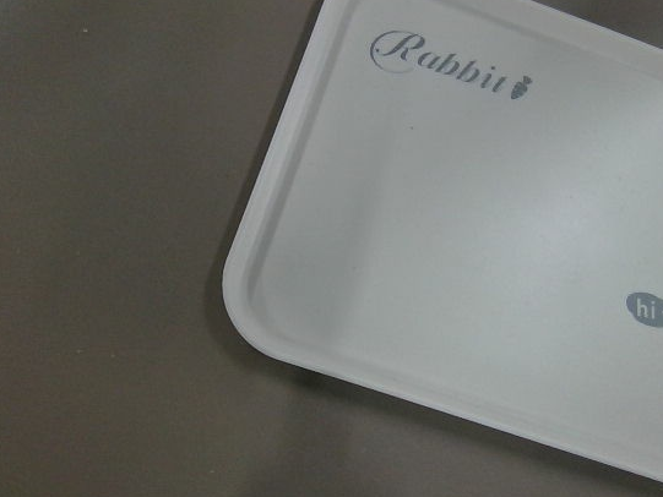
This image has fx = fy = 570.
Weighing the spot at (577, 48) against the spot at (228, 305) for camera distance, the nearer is the spot at (228, 305).
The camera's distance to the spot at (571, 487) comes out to 25 cm.
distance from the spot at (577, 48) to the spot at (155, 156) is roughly 23 cm
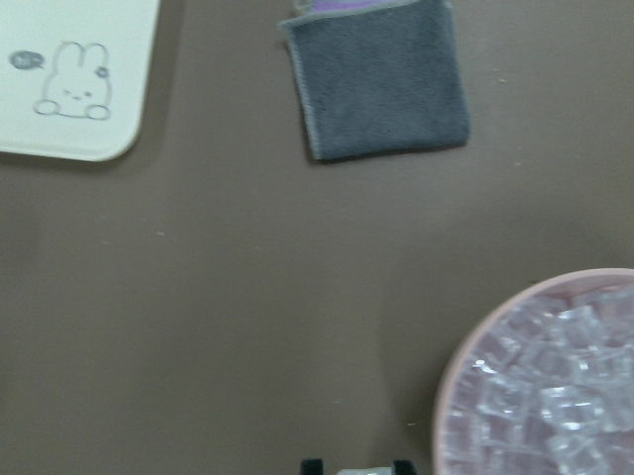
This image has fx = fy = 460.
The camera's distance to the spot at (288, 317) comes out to 34 cm.
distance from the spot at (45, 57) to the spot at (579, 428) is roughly 47 cm
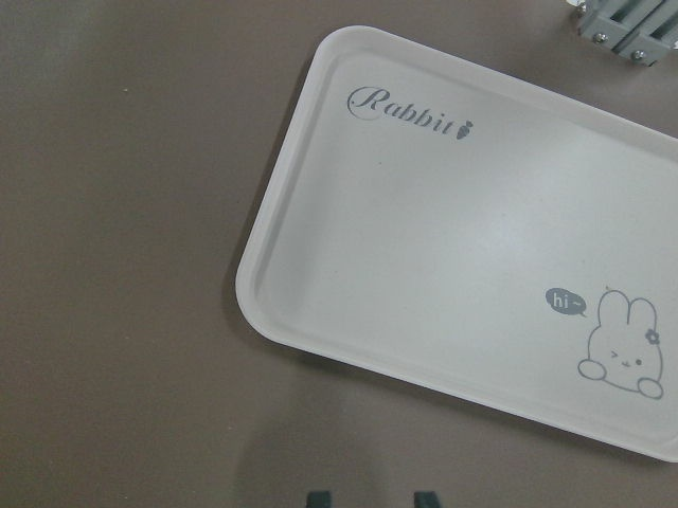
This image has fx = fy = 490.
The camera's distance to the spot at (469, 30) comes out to 36 cm.
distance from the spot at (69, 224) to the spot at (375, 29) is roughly 23 cm
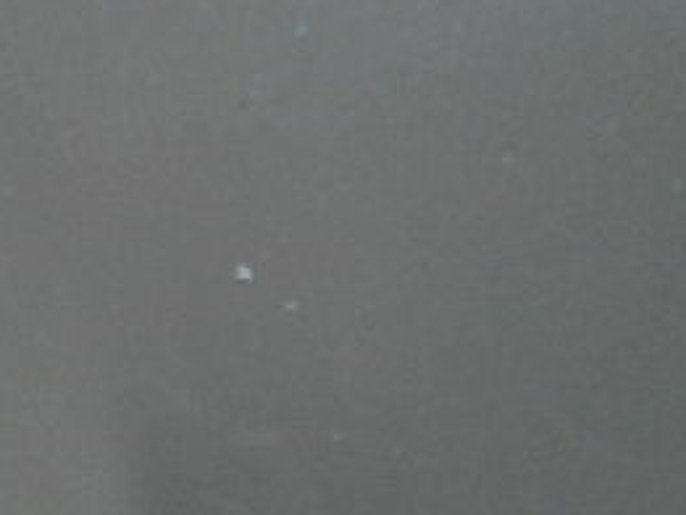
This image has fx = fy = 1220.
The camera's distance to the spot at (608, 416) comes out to 17 cm.
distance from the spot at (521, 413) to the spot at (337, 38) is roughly 6 cm
